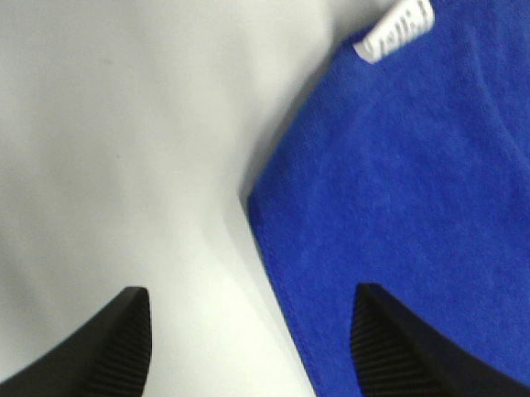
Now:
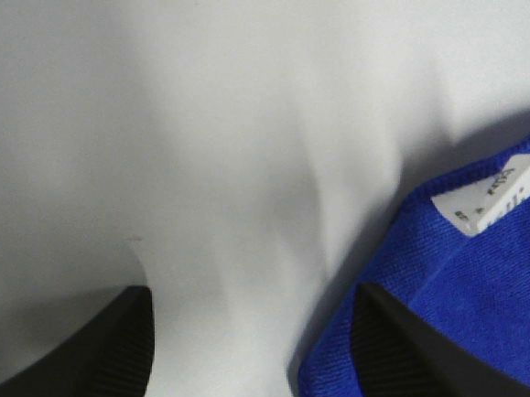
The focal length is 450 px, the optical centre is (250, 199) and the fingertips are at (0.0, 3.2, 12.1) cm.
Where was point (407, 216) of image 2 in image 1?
[334, 62]
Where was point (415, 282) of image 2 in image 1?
[340, 115]
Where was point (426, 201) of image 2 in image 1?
[348, 48]
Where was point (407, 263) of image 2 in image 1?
[334, 102]
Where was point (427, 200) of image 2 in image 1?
[349, 47]
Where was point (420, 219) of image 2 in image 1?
[344, 63]
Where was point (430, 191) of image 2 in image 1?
[353, 40]
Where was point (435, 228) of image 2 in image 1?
[355, 69]
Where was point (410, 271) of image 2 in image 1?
[336, 108]
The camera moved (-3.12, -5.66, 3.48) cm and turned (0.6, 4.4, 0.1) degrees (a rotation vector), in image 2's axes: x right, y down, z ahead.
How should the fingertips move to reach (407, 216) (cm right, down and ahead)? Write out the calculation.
Match in image 1: (334, 62)
Lens distortion: small
With the camera's turn undone = (334, 62) rotated by (-0.6, -4.4, -0.1) degrees = (298, 69)
Disparity in y = 69 - 216 = -147 px
Pixels from centre = 69 - 199 = -130 px
Depth = (focal length × move down - pixels from centre × move ahead) / disparity = (450 × (-5.66) - (-130) × 3.48) / (-147) = (-2547 - (-452.4)) / (-147) = -2094.6 / (-147) = 14.2 cm
Right of the camera = (x - centre x) × depth / focal length = (407 - 250) × 14.2 / 450 = 5.0 cm
Down from the camera = (y - centre y) × depth / focal length = (216 - 199) × 14.2 / 450 = 0.5 cm
Offset = (right, down, depth) - fingertips = (5.0, 0.5, 14.2) - (0.0, 3.2, 12.1) = (5.0, -2.7, 2.1) cm
Would closing now pinch that exact spot? no
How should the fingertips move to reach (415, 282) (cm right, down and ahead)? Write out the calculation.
Match in image 1: (340, 115)
Lens distortion: small
With the camera's turn undone = (340, 115) rotated by (-0.6, -4.4, -0.1) degrees = (304, 121)
Disparity in y = 121 - 282 = -161 px
Pixels from centre = 121 - 199 = -78 px
Depth = (focal length × move down - pixels from centre × move ahead) / disparity = (450 × (-5.66) - (-78) × 3.48) / (-161) = (-2547 - (-271.44)) / (-161) = -2275.56 / (-161) = 14.1 cm
Right of the camera = (x - centre x) × depth / focal length = (415 - 250) × 14.1 / 450 = 5.2 cm
Down from the camera = (y - centre y) × depth / focal length = (282 - 199) × 14.1 / 450 = 2.6 cm
Offset = (right, down, depth) - fingertips = (5.2, 2.6, 14.1) - (0.0, 3.2, 12.1) = (5.2, -0.6, 2.0) cm
Would closing now pinch that exact spot? no
